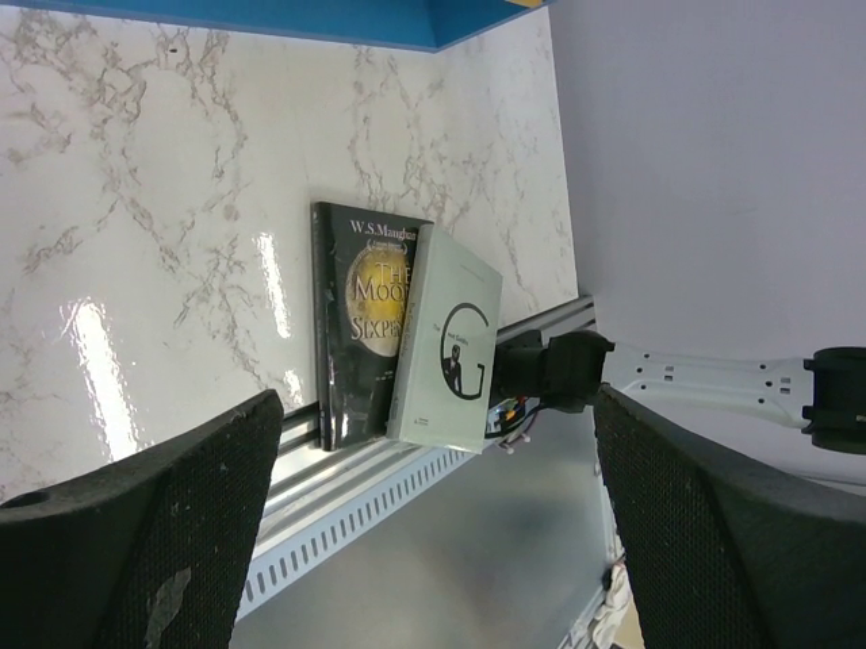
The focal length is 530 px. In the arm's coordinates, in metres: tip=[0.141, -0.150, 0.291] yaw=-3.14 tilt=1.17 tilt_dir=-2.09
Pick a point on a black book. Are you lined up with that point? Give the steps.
Black book: pixel (361, 246)
Going straight down, the gripper lands at: (93, 370)
Gap right in the picture ≈ 0.208 m
Gap up in the picture ≈ 0.108 m
Picture right, in the arm's axes = (cos(yaw), sin(yaw)) = (cos(-3.14), sin(-3.14)) = (-1.000, -0.002)
Picture up, in the arm's axes = (-sin(yaw), cos(yaw)) = (0.002, -1.000)
Move = gap right × picture right + gap up × picture up = 0.208 × (-1.000, -0.002) + 0.108 × (0.002, -1.000) = (-0.208, -0.108) m
New position = tip + move = (0.141, -0.150) + (-0.208, -0.108) = (-0.067, -0.258) m
Distance to move = √((-0.208)² + (-0.108)²) = 0.234 m
Lined up (within 0.02 m)? 0.234 ≥ 0.02, so no
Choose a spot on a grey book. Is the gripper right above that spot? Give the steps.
Grey book: pixel (455, 291)
Going straight down, the gripper lands at: (93, 370)
Gap right in the picture ≈ 0.325 m
Gap up in the picture ≈ 0.074 m
Picture right, in the arm's axes = (cos(yaw), sin(yaw)) = (cos(-3.14), sin(-3.14)) = (-1.000, -0.002)
Picture up, in the arm's axes = (-sin(yaw), cos(yaw)) = (0.002, -1.000)
Move = gap right × picture right + gap up × picture up = 0.325 × (-1.000, -0.002) + 0.074 × (0.002, -1.000) = (-0.325, -0.075) m
New position = tip + move = (0.141, -0.150) + (-0.325, -0.075) = (-0.184, -0.225) m
Distance to move = √((-0.325)² + (-0.075)²) = 0.334 m
Lined up (within 0.02 m)? 0.334 ≥ 0.02, so no
